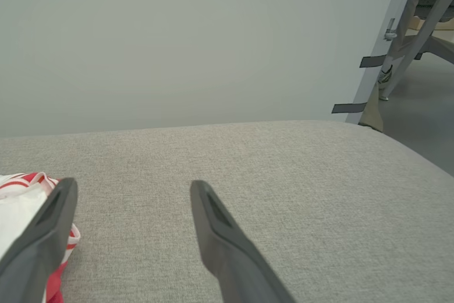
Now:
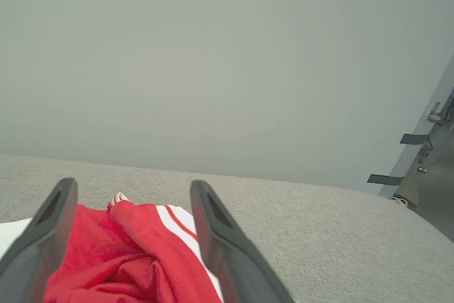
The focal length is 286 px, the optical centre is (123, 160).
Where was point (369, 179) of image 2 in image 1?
[334, 110]
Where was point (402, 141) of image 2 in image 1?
[361, 65]
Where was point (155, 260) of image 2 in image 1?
moved
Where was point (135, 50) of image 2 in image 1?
[73, 6]
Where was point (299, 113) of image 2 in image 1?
[256, 50]
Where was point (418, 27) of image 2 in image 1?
out of view
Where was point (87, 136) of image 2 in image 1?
[41, 110]
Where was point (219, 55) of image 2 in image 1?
out of view
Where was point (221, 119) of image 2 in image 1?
[178, 69]
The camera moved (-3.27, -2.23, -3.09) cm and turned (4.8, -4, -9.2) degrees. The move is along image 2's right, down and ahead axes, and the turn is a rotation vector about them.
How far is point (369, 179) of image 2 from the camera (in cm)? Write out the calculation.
Match in image 1: (334, 110)
Lens distortion: too large to triangulate
Depth ≈ 57.5 cm
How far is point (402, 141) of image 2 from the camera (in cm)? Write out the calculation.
Match in image 1: (361, 65)
Lens distortion: too large to triangulate
Depth ≈ 52.7 cm
